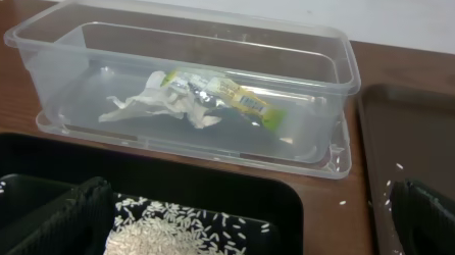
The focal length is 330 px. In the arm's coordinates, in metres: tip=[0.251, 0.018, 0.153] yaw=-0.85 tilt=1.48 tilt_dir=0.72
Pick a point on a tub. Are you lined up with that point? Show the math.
Tub: pixel (179, 48)
Going straight down, the gripper lands: below the picture
Offset right in the picture: about -0.081 m
Offset up in the picture: about 0.304 m
Picture right, in the arm's axes = (cos(yaw), sin(yaw)) = (cos(-0.85), sin(-0.85)) = (0.660, -0.751)
Picture up, in the arm's axes = (-sin(yaw), cos(yaw)) = (0.751, 0.660)
Move = offset right * picture right + offset up * picture up = -0.081 * (0.660, -0.751) + 0.304 * (0.751, 0.660) = (0.175, 0.261) m
New position = tip + move = (0.251, 0.018) + (0.175, 0.261) = (0.426, 0.279) m
Distance to move = sqrt(0.175^2 + 0.261^2) = 0.314 m
Lined up (within 0.02 m)? 0.314 >= 0.02, so no
